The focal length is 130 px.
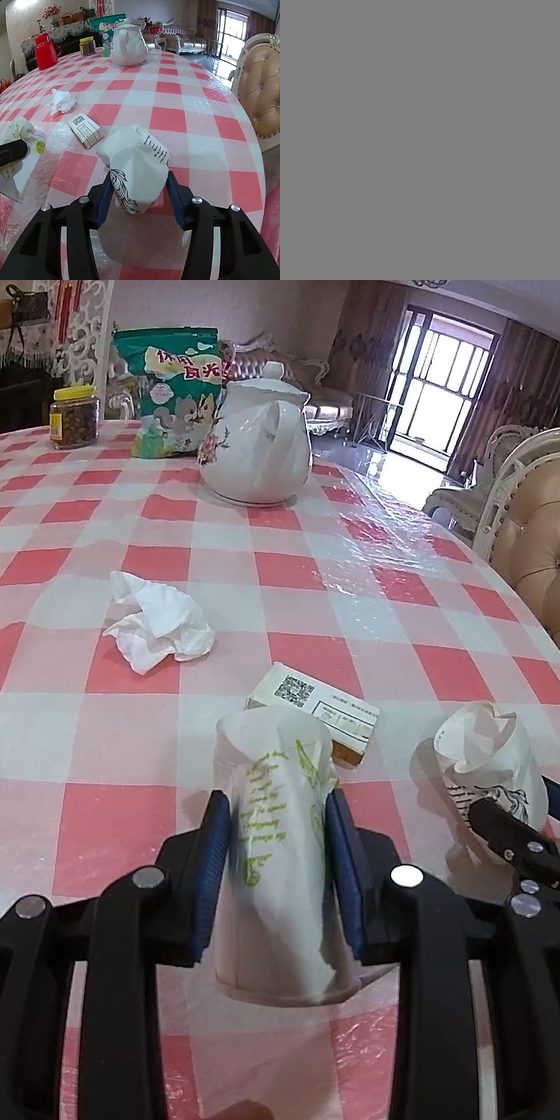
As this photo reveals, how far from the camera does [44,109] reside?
0.247 meters

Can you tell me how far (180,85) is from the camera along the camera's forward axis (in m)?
0.287

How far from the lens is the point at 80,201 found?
72mm

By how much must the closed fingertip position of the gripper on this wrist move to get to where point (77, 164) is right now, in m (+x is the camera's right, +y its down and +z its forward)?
(-0.081, -0.007, 0.025)

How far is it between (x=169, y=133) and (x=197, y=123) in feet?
0.182

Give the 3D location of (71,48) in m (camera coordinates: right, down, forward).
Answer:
(-1.204, -1.613, 1.681)

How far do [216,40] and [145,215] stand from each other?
5733mm

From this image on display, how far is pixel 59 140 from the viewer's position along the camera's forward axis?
0.182 metres

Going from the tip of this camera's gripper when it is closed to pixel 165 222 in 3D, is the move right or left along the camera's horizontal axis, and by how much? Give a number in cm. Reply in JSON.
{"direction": "right", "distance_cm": 2.3}

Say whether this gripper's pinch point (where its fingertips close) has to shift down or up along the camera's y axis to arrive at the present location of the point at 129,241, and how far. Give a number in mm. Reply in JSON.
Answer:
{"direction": "down", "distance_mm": 55}

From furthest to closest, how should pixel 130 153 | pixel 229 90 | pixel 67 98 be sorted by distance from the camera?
pixel 229 90
pixel 67 98
pixel 130 153

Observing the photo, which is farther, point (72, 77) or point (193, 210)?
point (72, 77)

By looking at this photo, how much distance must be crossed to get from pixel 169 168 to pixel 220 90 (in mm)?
273

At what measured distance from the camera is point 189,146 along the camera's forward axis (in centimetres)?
16.7

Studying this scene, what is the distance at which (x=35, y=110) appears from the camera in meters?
0.251

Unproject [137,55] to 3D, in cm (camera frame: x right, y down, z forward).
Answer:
(-0.9, -25.4, 34.2)

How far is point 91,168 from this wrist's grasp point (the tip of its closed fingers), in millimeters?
64

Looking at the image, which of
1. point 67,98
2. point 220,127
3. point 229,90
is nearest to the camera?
point 220,127

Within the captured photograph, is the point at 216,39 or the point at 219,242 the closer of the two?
the point at 219,242

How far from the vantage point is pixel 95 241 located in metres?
0.095

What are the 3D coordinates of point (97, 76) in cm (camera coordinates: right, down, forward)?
(-12.5, -18.8, 34.5)

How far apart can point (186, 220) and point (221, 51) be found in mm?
5747

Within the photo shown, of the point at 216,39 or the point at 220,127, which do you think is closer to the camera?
the point at 220,127

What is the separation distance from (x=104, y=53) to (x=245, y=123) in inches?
23.58

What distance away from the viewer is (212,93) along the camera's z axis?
0.875 feet

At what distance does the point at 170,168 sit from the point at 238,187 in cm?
9.2

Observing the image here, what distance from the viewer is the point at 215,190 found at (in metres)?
0.125
